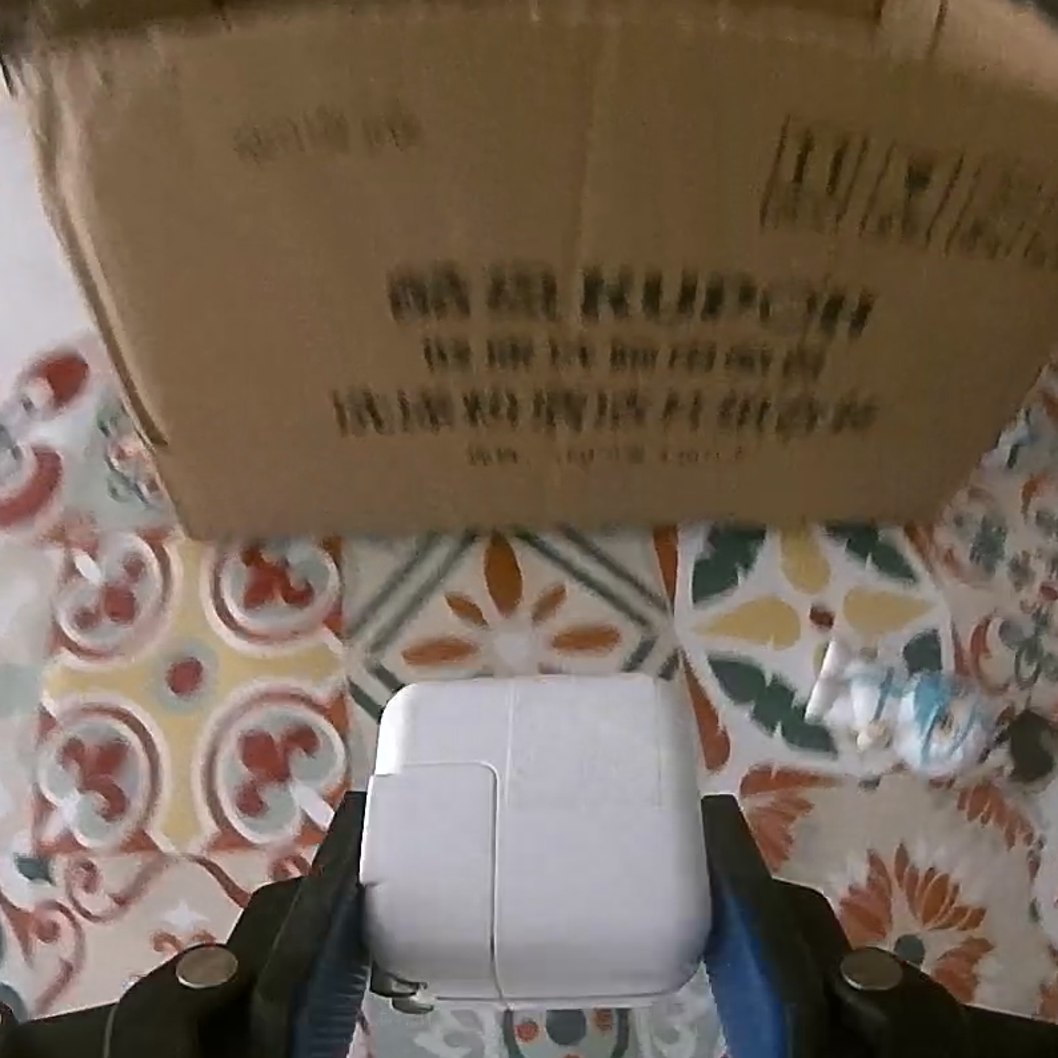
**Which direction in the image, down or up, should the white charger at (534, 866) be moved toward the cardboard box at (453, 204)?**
Up

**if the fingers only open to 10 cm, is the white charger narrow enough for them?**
Yes

